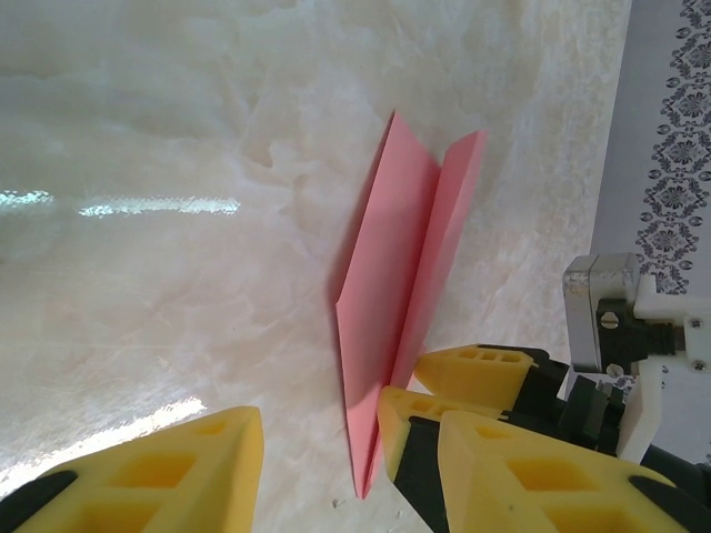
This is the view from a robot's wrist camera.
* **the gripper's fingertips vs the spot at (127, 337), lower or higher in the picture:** lower
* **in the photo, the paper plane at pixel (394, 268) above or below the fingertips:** above
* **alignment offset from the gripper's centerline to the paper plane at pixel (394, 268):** right by 2.3 centimetres / down by 2.9 centimetres
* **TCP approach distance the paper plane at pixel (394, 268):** 14.1 centimetres
